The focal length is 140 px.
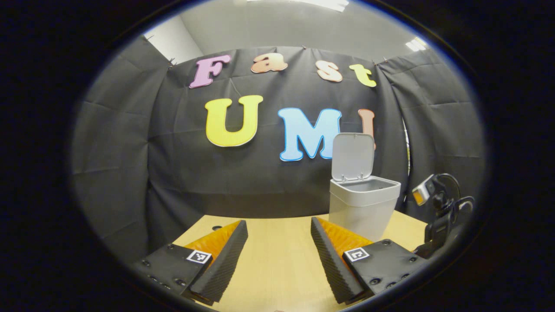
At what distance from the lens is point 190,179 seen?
72.1 centimetres

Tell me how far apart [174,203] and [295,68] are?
1.319 metres

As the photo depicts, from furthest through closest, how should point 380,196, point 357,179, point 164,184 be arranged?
point 164,184 → point 357,179 → point 380,196

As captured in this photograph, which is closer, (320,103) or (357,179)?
(357,179)

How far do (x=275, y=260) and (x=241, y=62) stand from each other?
127.7cm

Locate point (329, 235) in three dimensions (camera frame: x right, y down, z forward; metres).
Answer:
(0.047, 0.076, 0.100)

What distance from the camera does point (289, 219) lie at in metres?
0.770

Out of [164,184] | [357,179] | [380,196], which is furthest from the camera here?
[164,184]

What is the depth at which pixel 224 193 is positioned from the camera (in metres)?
0.746

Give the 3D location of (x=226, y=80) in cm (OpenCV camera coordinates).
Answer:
(-32.6, -59.5, 72.0)

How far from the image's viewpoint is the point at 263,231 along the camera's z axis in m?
0.620

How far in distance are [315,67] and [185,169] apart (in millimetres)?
1146

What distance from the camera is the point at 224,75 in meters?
0.717

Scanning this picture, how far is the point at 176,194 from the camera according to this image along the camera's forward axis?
28.25 inches

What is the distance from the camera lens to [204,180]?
2.396ft

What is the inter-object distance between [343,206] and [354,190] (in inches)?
6.13

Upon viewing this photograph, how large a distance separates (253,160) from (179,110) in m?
0.638

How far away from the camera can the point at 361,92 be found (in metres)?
0.756

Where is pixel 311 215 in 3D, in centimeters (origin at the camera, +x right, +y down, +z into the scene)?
(22.3, 39.3, 79.5)

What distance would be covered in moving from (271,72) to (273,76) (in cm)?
5.1

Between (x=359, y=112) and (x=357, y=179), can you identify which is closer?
(x=357, y=179)

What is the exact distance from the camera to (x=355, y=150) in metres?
0.508
